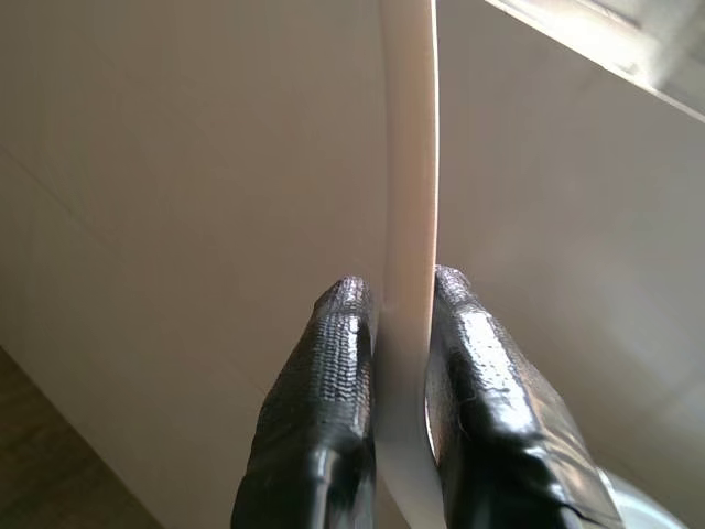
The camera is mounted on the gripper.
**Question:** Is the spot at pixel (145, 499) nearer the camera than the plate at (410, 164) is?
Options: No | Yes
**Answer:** No

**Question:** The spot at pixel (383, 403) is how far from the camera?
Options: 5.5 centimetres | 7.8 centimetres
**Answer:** 7.8 centimetres

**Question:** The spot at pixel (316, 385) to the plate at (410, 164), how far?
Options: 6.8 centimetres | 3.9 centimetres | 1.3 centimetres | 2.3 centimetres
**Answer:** 3.9 centimetres

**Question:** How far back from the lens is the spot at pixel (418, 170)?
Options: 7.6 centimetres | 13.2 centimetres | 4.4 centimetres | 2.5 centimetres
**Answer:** 7.6 centimetres

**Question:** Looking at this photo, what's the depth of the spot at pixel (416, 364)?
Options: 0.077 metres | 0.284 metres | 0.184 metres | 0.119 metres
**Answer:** 0.077 metres

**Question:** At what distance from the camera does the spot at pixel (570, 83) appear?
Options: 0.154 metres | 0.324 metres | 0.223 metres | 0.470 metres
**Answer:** 0.324 metres

